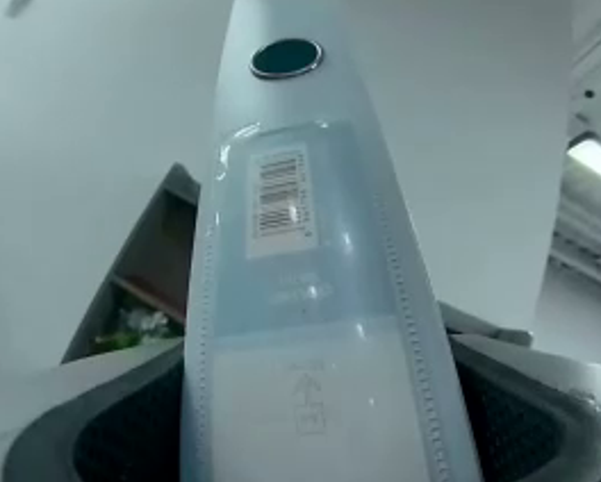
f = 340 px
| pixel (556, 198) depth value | 35.2 inches |
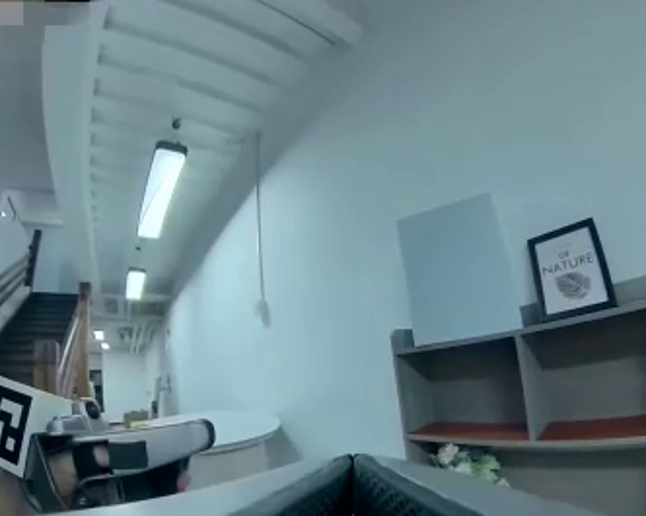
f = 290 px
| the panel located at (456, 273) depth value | 24.3 inches |
